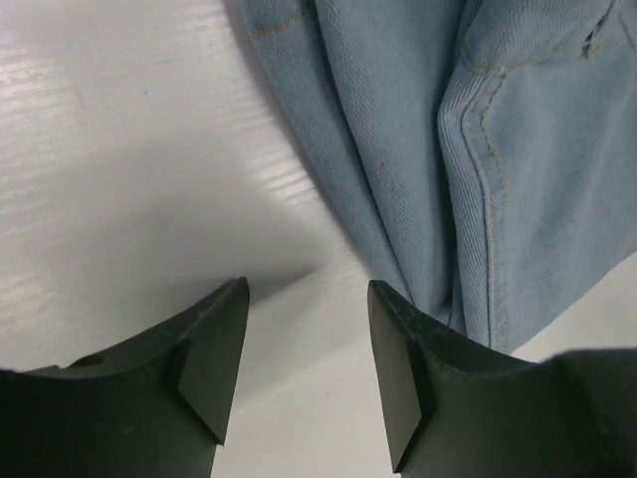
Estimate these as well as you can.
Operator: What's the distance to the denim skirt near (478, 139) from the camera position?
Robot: The depth is 0.151 m.
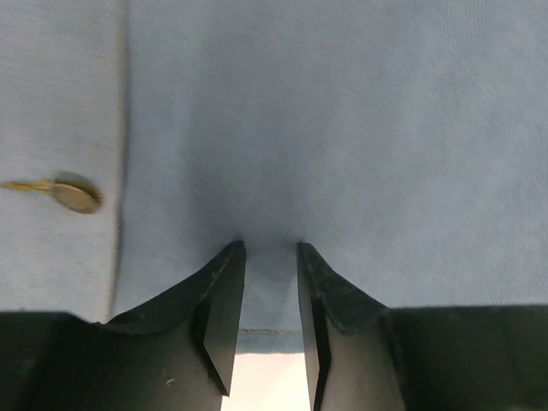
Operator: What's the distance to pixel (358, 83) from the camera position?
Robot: The depth is 0.117 m.
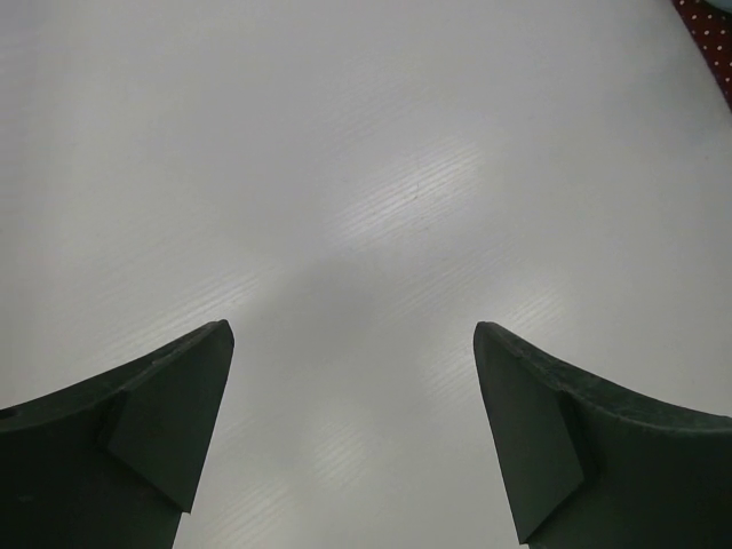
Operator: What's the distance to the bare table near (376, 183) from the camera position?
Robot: The depth is 0.334 m.
